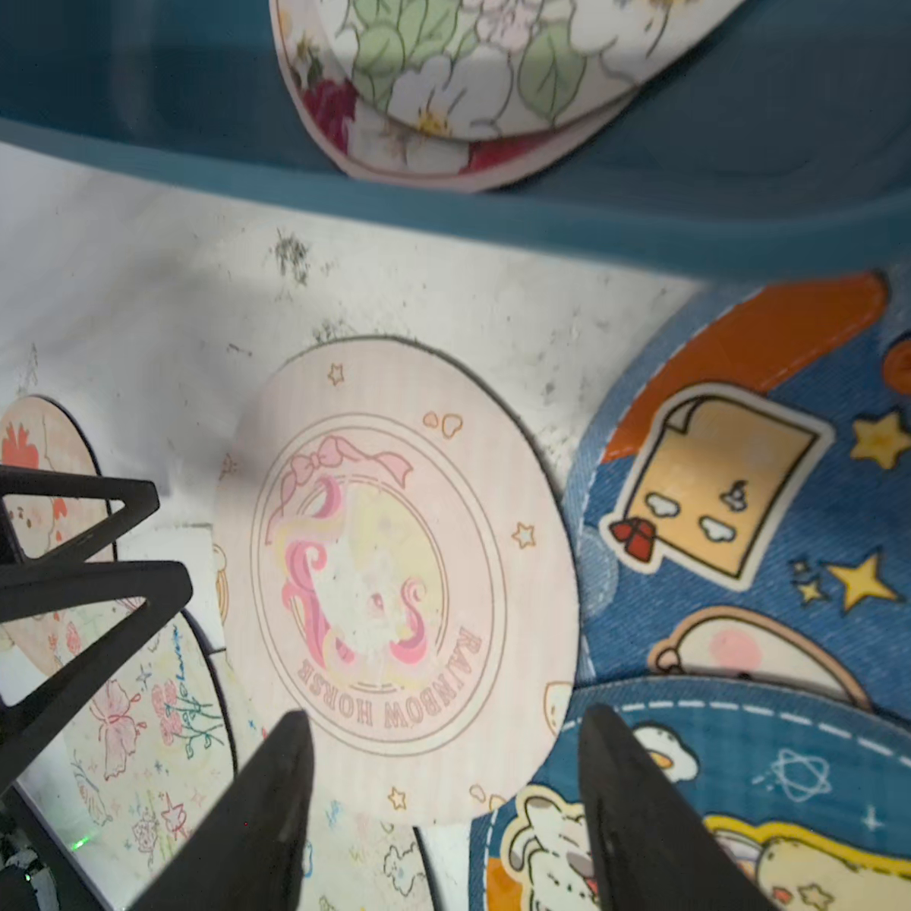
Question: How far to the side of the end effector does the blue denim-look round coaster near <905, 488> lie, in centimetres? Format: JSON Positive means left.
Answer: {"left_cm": -11.0}

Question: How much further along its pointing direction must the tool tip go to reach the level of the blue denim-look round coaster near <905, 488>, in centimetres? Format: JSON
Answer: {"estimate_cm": 4.4}

